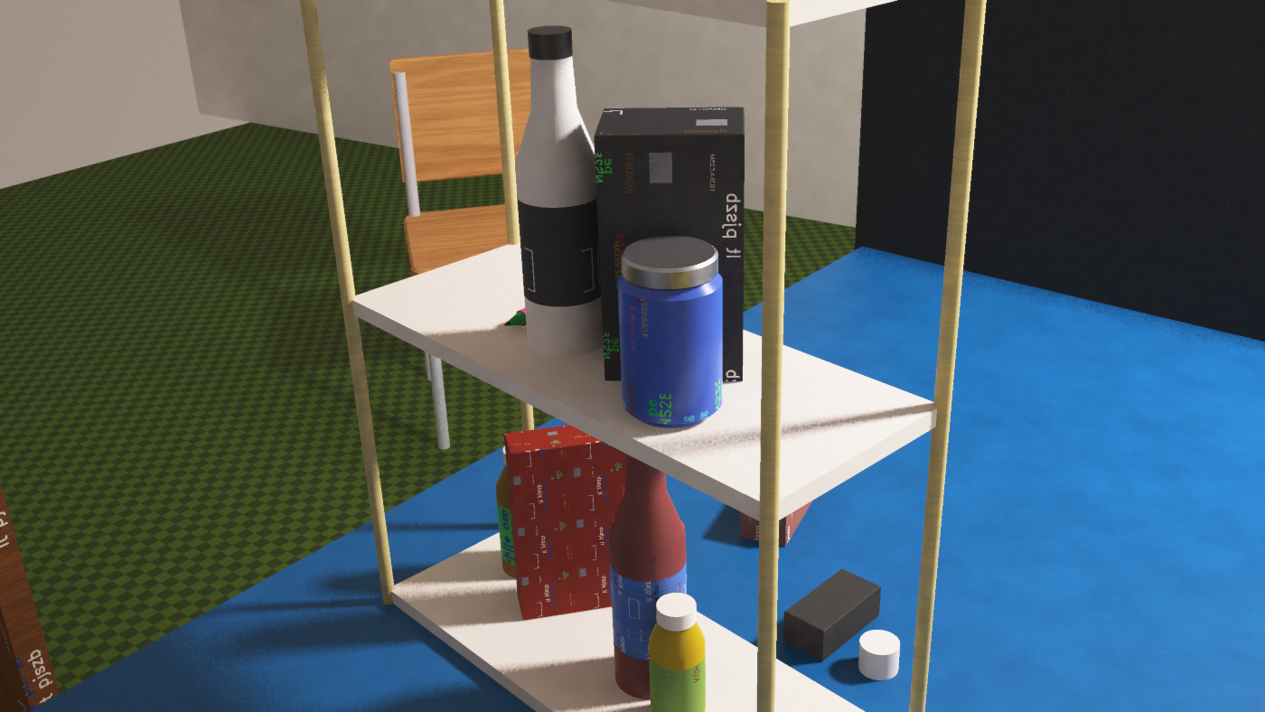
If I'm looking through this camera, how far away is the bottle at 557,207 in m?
0.895
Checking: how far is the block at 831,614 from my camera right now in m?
1.099
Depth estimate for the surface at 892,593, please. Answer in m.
1.177
